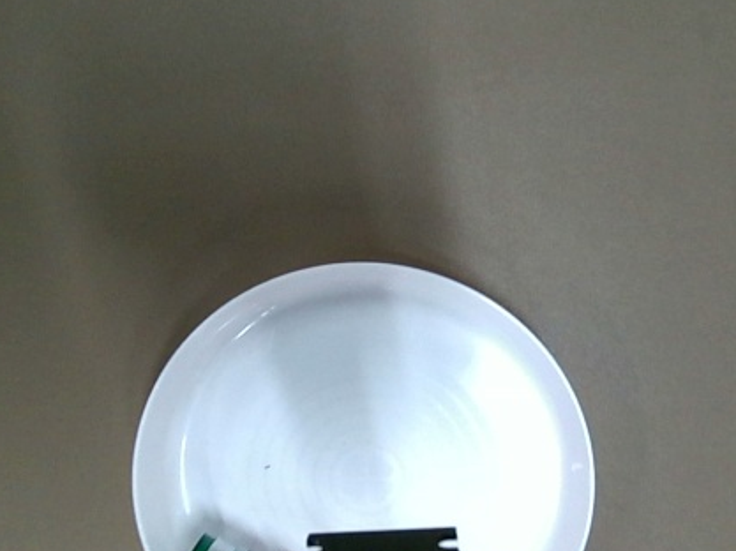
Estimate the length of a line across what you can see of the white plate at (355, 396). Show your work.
Real size ~ 18.2 cm
Edges: (135, 452), (589, 442)
Size in pixels = sqrt((589 - 135)**2 + (452 - 442)**2) = 454 px
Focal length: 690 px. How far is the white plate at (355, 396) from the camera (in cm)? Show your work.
Depth = focal length * real size / size in pixels = 690 * 18.2 / 454 = 27.7 cm
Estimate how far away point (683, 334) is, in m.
0.28
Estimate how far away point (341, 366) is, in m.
0.28
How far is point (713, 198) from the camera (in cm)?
27.4
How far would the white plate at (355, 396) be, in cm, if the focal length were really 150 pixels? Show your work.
Depth = focal length * real size / size in pixels = 150 * 18.2 / 454 = 6.0 cm
